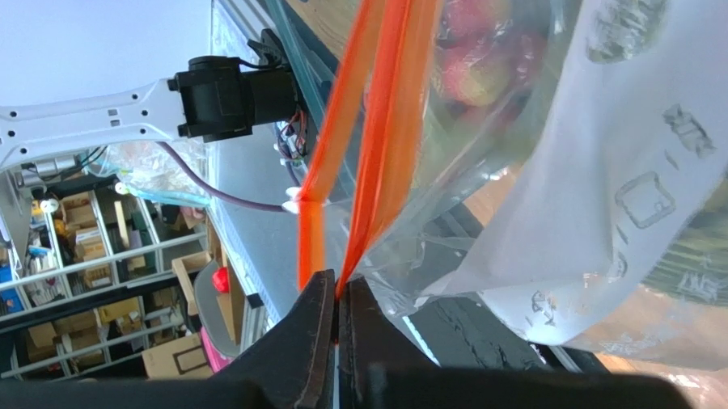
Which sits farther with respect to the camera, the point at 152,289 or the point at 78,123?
the point at 152,289

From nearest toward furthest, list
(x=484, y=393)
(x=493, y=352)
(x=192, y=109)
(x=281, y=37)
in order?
1. (x=484, y=393)
2. (x=493, y=352)
3. (x=192, y=109)
4. (x=281, y=37)

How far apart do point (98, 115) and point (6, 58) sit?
1.181ft

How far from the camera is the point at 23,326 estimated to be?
408.7 centimetres

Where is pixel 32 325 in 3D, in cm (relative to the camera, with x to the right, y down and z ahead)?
(-275.0, 100.3, 412.8)

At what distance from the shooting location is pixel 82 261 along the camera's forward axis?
14.001ft

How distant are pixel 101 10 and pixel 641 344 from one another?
788 mm

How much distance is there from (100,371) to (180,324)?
80.4 centimetres

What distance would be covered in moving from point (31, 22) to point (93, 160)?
24.6 centimetres

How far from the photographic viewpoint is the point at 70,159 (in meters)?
0.863

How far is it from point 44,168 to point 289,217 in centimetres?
44.9

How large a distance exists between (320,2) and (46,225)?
455.2 centimetres

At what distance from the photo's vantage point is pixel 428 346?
50.8 centimetres

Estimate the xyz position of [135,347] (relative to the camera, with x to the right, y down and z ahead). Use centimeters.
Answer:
(-197.5, 123.4, 435.4)

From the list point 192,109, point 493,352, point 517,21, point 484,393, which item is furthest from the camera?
point 192,109

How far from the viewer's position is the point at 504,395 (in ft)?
0.109

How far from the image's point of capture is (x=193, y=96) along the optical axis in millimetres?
543

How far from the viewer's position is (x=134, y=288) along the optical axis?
415.5cm

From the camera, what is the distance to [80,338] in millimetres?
4326

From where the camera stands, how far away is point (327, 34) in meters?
0.548

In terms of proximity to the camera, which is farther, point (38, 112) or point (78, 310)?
point (78, 310)

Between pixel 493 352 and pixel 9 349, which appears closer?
pixel 493 352

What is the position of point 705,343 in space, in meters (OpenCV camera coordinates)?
(0.180, 0.074, 0.280)
